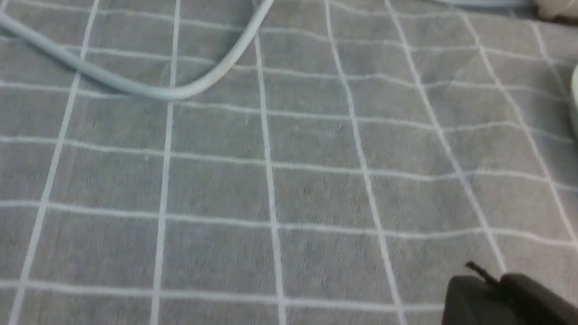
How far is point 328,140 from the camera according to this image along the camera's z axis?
305 millimetres

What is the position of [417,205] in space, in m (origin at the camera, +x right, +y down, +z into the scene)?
(0.056, 0.019, 0.286)

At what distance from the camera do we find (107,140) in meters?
0.27

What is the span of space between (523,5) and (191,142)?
278 mm

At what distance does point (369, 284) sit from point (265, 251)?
0.04 metres

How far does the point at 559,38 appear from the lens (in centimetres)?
42.4

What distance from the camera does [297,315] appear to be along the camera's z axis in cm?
22.9

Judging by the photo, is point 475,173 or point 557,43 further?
point 557,43

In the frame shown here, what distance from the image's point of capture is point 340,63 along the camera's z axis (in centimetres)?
35.5

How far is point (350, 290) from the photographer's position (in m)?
0.24

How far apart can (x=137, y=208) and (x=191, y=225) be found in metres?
0.02

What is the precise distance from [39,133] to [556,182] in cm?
24.2

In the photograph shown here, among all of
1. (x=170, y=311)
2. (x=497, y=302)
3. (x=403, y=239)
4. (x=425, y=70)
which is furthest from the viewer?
(x=425, y=70)

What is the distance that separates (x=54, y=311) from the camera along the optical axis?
20.6cm

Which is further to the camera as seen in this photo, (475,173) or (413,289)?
(475,173)

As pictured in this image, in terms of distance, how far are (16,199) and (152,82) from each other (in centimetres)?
9.5

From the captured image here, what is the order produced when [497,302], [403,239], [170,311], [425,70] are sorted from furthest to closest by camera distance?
[425,70], [403,239], [170,311], [497,302]

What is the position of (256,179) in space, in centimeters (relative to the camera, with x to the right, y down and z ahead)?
(-1.4, 0.7, 27.4)

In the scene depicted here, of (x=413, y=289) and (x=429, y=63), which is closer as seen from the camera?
(x=413, y=289)

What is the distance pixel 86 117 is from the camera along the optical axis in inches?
10.89

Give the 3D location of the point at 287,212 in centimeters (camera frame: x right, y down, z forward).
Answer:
(-0.1, 2.1, 26.4)

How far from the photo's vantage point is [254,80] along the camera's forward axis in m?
0.33

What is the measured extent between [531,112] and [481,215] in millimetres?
95
